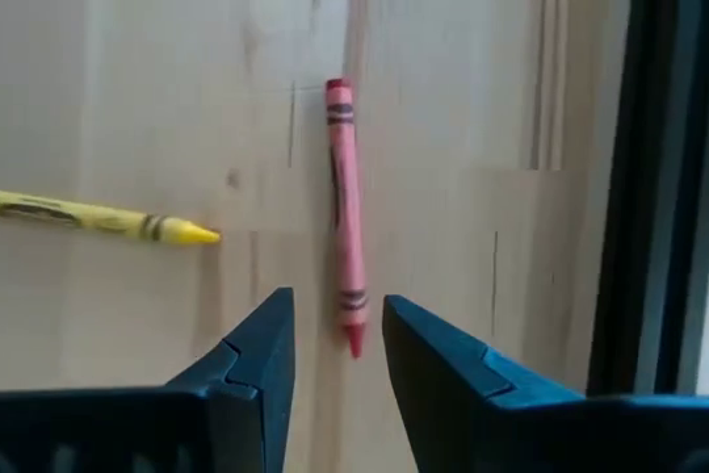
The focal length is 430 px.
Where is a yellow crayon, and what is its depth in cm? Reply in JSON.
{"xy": [139, 225], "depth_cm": 14.9}
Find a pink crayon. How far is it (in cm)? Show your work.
Pixel: (352, 297)
Edge pixels: (339, 79), (356, 358)
Span in the image = √((356 - 339)² + (358 - 79)²) = 280 px
True span ≈ 9.9 cm
Depth = focal length · true span / span in the image = 430 · 9.9 / 280 = 15.2 cm
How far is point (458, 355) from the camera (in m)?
0.073
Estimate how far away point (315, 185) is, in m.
0.152
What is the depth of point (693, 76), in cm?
13.4
